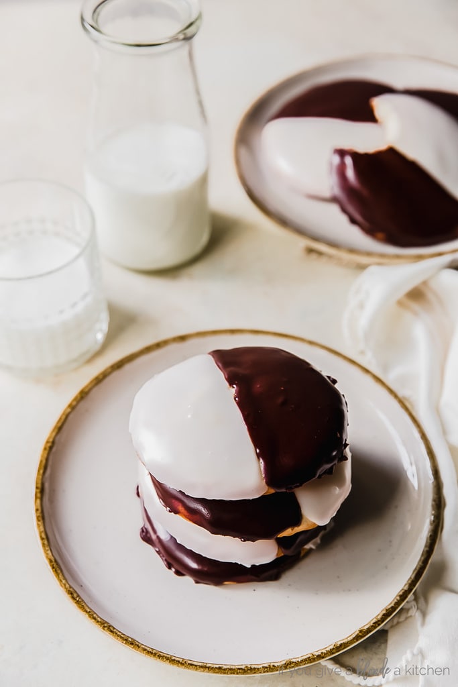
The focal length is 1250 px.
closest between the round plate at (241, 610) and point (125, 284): The round plate at (241, 610)
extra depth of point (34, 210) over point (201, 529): 0.18 m
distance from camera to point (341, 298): 0.80 m
